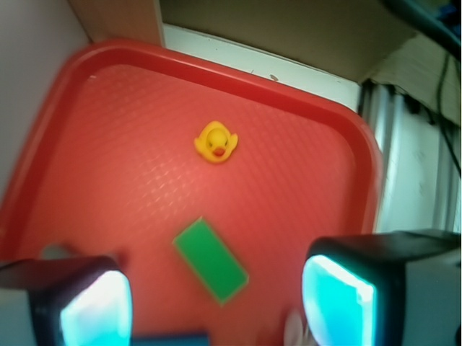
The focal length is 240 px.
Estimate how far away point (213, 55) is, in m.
0.224
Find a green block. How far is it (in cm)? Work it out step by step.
Position in the image: (206, 254)
Edges: (186, 229), (236, 292)
Span in the image = √((236 − 186)² + (292 − 229)²) = 80 px
Physical span ≈ 6.6 cm
Distance from the camera = focal length × physical span / span in the image = 240 × 6.6 / 80 = 19.8 cm
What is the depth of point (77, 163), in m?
0.197
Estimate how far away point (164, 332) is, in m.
0.189
